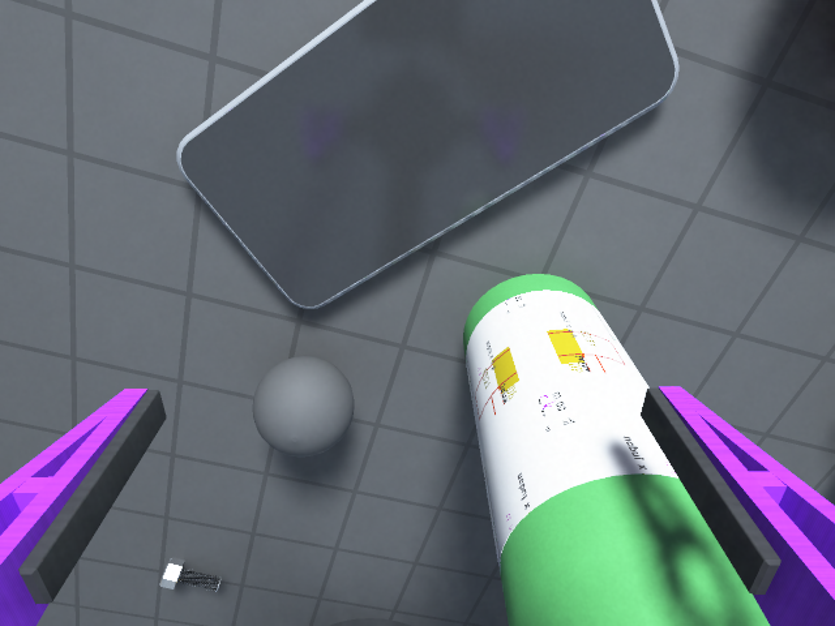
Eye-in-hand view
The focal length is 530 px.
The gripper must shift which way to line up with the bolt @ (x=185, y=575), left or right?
left
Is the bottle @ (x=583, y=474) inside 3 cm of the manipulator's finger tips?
no
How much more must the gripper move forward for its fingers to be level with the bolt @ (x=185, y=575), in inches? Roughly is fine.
4 in
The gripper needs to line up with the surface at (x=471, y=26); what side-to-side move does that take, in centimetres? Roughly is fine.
right: 2 cm
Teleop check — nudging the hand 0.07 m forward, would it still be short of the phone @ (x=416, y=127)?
yes
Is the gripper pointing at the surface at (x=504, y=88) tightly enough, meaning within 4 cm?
no
